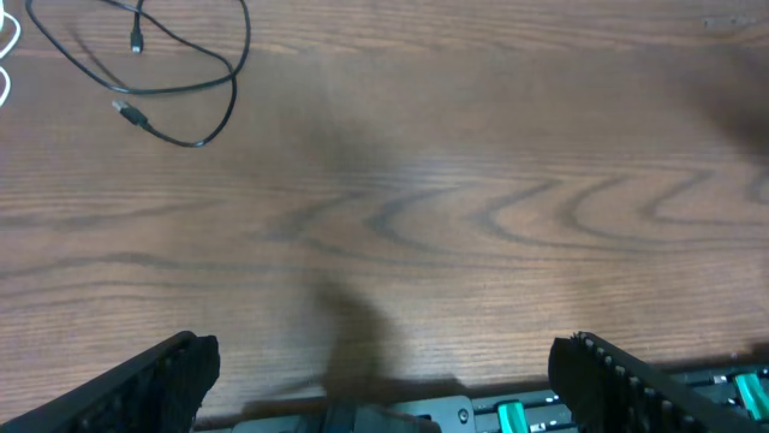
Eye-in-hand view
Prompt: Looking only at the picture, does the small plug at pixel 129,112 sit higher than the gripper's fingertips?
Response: Yes.

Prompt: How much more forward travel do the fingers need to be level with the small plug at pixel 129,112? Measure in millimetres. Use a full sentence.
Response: In the pointing direction, the distance still to close between the jaws and the small plug at pixel 129,112 is 348 millimeters.

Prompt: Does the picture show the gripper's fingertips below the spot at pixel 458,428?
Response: No.

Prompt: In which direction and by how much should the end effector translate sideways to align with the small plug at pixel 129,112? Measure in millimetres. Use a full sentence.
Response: With respect to the gripper tips, the lateral displacement of the small plug at pixel 129,112 is 276 millimeters left.

